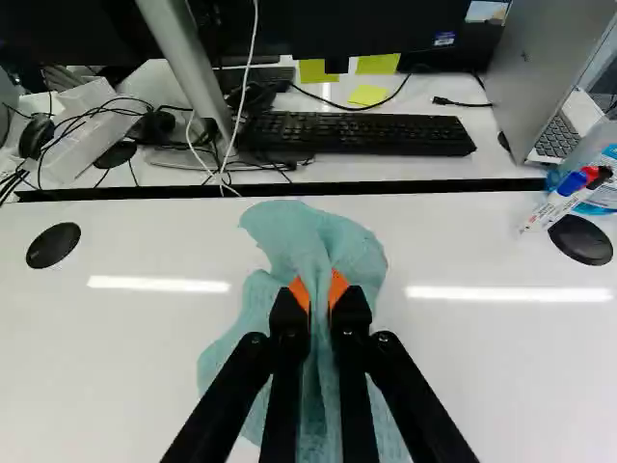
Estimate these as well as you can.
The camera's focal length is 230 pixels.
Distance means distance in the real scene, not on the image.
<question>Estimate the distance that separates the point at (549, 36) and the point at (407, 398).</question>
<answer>0.539 m.</answer>
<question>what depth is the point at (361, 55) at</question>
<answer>0.374 m.</answer>
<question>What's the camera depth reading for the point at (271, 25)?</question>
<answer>0.339 m.</answer>
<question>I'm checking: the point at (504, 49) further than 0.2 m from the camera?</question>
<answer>Yes.</answer>
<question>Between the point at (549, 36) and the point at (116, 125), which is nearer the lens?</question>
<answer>The point at (549, 36).</answer>
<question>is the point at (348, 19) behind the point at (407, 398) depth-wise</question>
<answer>Yes.</answer>
